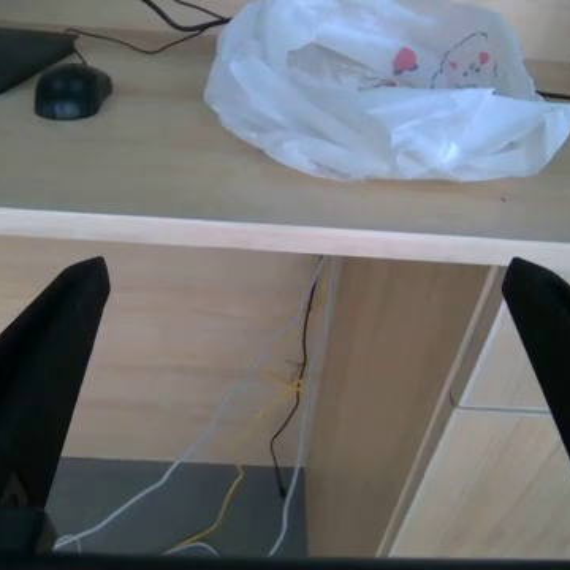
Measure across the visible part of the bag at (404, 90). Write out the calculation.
True size ~ 23.8 cm
Edges: (206, 90), (534, 90)
Size in pixels = 534 - 206 = 328 px
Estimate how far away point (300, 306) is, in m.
0.858
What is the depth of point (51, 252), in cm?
82.6
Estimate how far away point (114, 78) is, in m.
0.472
